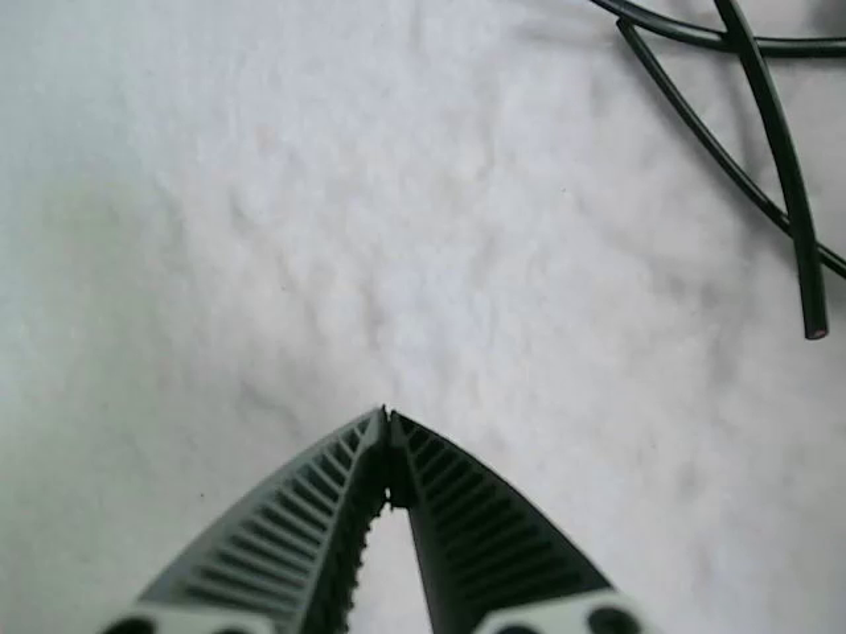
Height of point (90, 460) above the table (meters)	0.000
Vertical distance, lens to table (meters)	0.170
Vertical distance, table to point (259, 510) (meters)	0.078
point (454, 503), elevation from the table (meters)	0.069
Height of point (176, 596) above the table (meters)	0.094
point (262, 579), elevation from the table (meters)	0.090
